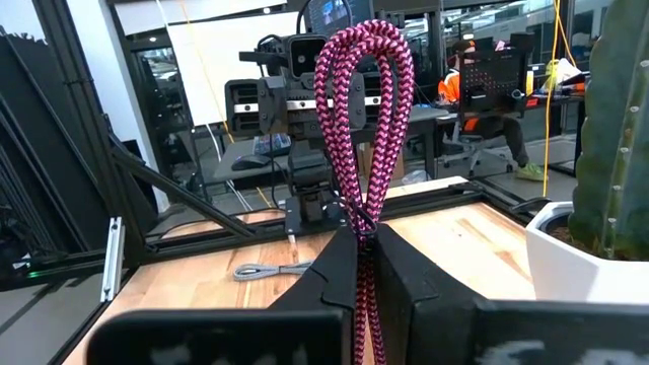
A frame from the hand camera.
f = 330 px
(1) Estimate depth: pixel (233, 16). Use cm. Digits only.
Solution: 304
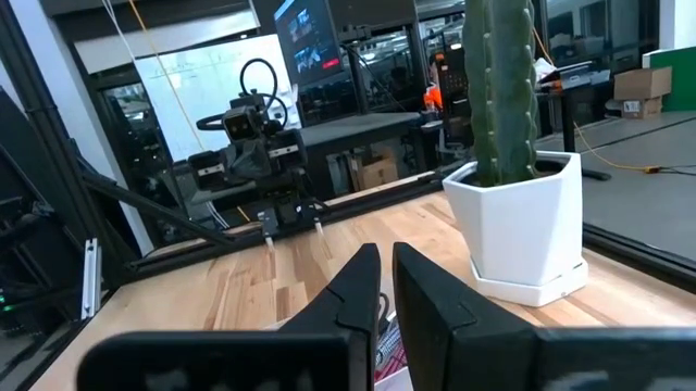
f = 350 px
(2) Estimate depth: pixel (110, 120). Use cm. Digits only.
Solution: 329
